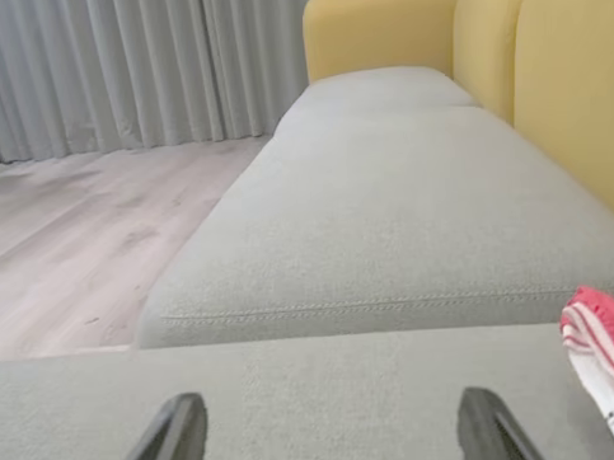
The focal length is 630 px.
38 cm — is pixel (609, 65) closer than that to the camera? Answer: Nope
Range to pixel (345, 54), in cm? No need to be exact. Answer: It's roughly 281 cm from the lens.
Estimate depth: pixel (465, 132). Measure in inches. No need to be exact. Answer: It's 46 in away.
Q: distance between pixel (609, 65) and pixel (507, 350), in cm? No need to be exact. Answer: 63 cm or so.
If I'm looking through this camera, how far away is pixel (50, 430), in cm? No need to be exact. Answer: Somewhere near 35 cm.
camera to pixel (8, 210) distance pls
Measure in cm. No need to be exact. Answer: That's 275 cm.
